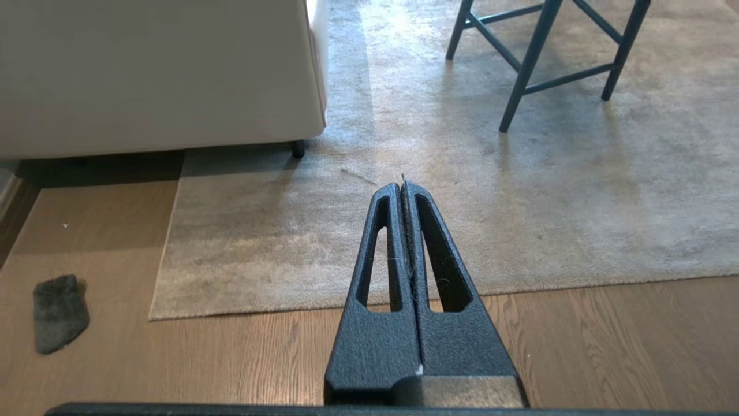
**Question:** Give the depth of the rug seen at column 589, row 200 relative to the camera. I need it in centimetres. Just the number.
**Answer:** 98.5

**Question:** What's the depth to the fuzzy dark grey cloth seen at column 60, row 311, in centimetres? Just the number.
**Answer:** 82.2

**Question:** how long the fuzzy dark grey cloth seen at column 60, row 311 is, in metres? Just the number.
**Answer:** 0.156

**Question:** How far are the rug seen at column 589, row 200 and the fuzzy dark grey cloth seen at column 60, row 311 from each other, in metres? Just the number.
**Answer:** 1.301

